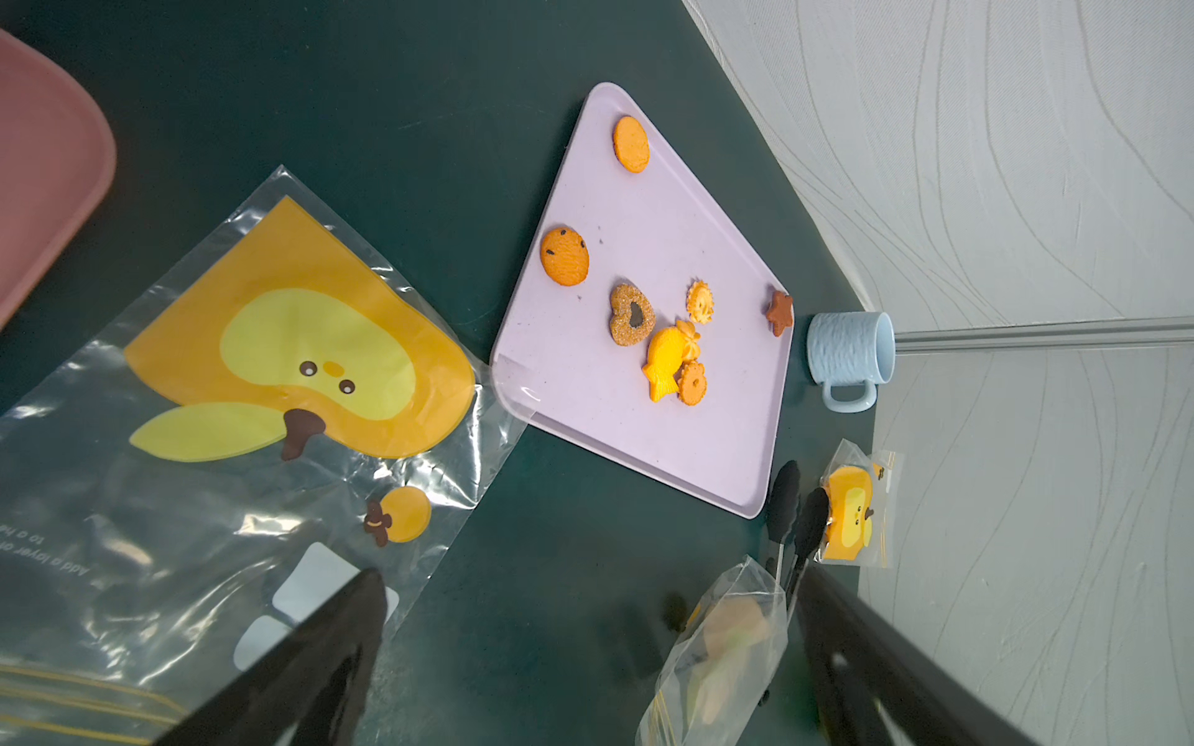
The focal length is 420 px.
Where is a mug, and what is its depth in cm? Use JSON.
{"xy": [852, 340], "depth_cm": 55.5}
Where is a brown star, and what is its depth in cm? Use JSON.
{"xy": [781, 319], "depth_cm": 51.0}
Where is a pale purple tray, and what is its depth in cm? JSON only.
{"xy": [661, 237], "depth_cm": 38.8}
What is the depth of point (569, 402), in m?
0.31
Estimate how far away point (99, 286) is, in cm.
16.4
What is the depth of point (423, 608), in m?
0.24
